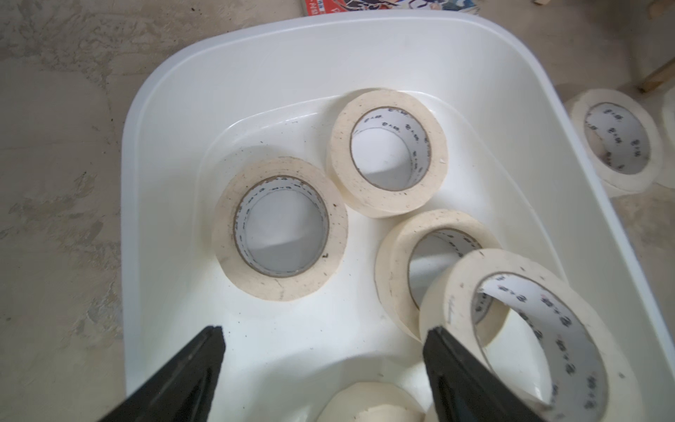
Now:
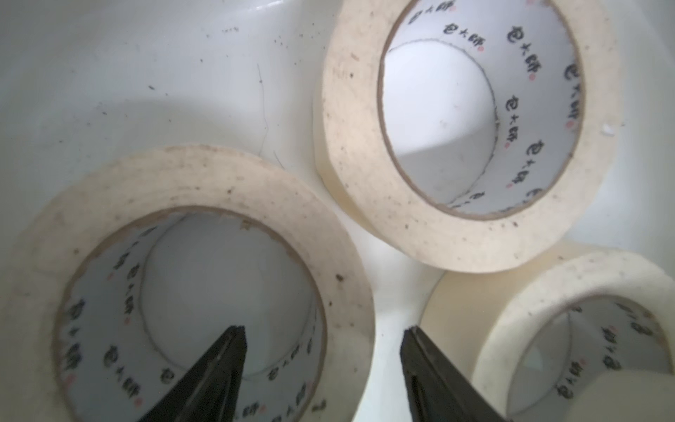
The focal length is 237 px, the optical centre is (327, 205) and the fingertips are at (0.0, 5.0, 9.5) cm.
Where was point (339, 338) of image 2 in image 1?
[334, 228]
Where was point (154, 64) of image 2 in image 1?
[264, 133]
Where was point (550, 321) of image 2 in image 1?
[426, 236]
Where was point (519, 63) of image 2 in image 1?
[412, 137]
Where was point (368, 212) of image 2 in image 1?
[345, 184]
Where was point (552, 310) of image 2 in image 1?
[425, 231]
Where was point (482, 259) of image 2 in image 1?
[392, 206]
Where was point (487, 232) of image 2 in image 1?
[393, 195]
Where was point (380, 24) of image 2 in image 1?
[351, 123]
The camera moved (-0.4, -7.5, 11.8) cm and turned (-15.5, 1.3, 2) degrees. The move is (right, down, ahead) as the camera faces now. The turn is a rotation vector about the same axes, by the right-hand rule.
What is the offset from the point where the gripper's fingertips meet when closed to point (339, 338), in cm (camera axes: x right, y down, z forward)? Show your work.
In image 1: (334, 228)
Lens distortion: small
Corrected for the turn = (334, 228) rotated by (15.5, -1.3, -2) degrees = (328, 163)
Shift in y = 163 - 338 = -175 px
Pixels from centre = 163 - 205 = -42 px
Depth = (focal length * move down - pixels from centre * move ahead) / shift = (237 * (-7.5) - (-42) * 11.8) / (-175) = (-1777.5 - (-495.6)) / (-175) = -1281.9 / (-175) = 7.3 cm
Right of the camera ~ 0.4 cm
Down from the camera ~ 3.9 cm
Offset = (right, down, depth) - fingertips = (0.4, 3.9, 7.3) - (0.0, 5.0, 9.5) = (0.4, -1.1, -2.2) cm
Would the fingertips close on that exact spot? no
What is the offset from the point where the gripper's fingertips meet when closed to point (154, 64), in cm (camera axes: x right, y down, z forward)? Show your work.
In image 1: (264, 133)
Lens distortion: small
Corrected for the turn = (264, 133) rotated by (15.5, -1.3, -2) degrees = (245, 57)
Shift in x = 245 - 154 = 91 px
Pixels from centre = 245 - 327 = -82 px
Depth = (focal length * move right - pixels from centre * move ahead) / shift = (237 * (-0.4) - (-82) * 11.8) / 91 = (-94.8 - (-967.6)) / 91 = 872.8 / 91 = 9.6 cm
Right of the camera ~ -7.0 cm
Down from the camera ~ -5.3 cm
Offset = (right, down, depth) - fingertips = (-7.0, -5.3, 9.6) - (0.0, 5.0, 9.5) = (-7.0, -10.3, 0.1) cm
Would the fingertips close on that exact spot? no
